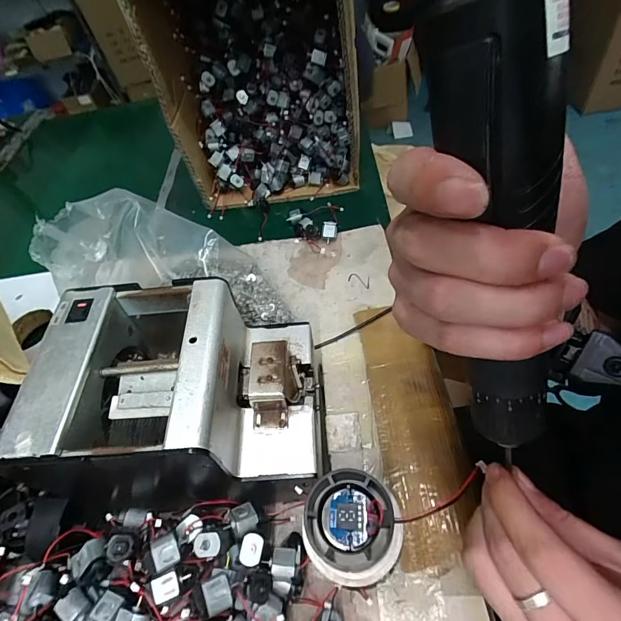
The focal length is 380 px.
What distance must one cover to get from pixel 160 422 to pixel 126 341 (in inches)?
3.29

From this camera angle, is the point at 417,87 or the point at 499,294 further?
the point at 417,87

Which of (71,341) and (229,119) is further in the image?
(229,119)

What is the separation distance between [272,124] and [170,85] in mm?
142

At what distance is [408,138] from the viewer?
1920 mm

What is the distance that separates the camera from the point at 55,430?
21.4cm

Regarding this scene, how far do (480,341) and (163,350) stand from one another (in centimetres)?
27.7

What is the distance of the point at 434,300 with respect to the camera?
0.140 m

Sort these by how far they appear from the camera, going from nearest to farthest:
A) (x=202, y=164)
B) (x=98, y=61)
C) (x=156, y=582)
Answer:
(x=156, y=582) → (x=202, y=164) → (x=98, y=61)

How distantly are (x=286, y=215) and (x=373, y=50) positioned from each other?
5.511 ft

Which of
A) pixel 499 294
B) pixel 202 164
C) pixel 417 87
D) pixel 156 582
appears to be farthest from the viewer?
pixel 417 87

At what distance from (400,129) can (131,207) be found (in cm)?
187.8

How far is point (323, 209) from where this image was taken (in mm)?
519

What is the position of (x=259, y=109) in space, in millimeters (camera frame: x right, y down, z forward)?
(-74, -293, 555)

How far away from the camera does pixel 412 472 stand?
31.0 cm

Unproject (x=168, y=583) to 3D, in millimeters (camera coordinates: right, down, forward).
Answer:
(-92, 177, 246)

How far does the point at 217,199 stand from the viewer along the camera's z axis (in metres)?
0.570

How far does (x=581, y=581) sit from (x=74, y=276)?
34.3 centimetres

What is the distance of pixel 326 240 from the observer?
19.14 inches

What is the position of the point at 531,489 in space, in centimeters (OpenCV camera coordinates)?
(11.9, 9.7, 20.5)

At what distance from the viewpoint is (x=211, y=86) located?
0.549 m

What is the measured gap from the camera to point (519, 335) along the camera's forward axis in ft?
0.458

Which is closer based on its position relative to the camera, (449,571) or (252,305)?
(449,571)
